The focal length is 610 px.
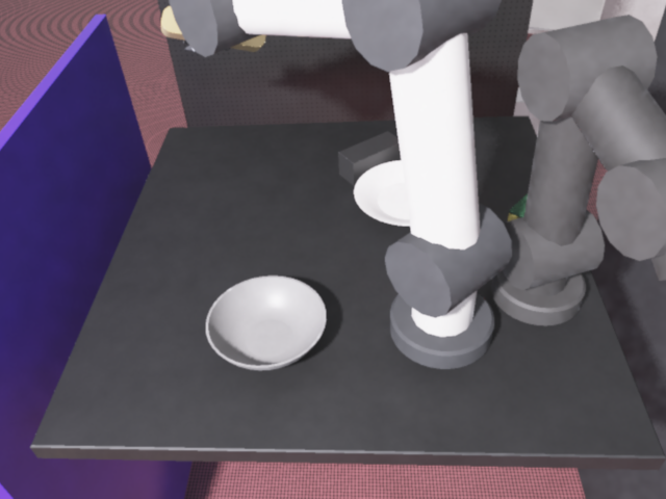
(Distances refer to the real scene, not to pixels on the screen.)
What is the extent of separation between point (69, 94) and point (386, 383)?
693mm

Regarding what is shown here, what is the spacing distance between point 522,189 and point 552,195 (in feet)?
1.124

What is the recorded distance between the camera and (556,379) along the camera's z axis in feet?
2.549

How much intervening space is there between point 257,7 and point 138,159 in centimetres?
72.1

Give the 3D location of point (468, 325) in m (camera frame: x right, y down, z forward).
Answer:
(0.177, 0.100, 0.803)

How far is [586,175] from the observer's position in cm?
71.3

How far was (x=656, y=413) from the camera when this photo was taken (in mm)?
1163

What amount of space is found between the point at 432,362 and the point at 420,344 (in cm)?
2.8

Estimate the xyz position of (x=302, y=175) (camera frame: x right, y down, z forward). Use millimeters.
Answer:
(-57, -139, 1133)

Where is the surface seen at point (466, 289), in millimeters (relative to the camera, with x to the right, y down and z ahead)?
(154, 46, 708)

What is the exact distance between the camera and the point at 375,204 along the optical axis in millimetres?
1047

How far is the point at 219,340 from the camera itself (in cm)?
81.5

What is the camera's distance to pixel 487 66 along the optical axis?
1.337 m

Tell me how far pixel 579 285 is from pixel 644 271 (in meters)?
0.443

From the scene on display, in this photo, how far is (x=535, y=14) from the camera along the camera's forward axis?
262.8cm

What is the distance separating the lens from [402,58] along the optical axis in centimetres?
56.5

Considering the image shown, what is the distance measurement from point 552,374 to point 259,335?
1.270 feet

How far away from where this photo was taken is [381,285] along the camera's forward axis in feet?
2.995
